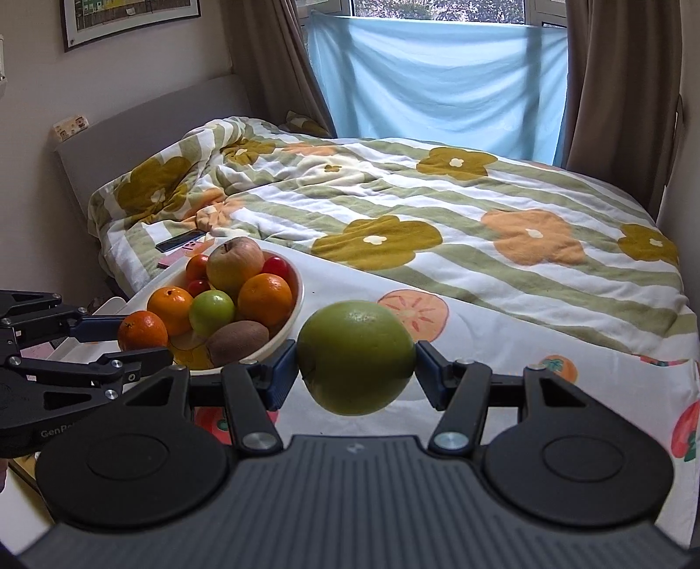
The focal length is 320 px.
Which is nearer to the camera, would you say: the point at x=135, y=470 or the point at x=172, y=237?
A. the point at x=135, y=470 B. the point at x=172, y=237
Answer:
A.
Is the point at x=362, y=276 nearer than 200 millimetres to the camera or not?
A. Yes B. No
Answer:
B.
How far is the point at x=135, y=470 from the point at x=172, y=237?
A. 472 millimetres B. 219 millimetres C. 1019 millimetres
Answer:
C.
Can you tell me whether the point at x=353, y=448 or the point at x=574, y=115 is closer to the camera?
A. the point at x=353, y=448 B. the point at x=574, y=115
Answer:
A.
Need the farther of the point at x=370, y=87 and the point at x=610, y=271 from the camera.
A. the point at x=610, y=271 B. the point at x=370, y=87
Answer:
B.
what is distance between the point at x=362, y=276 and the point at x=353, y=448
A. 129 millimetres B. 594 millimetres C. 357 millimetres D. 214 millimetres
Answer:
C.
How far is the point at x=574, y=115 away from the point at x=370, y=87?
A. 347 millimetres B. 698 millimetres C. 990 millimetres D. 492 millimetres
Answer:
C.
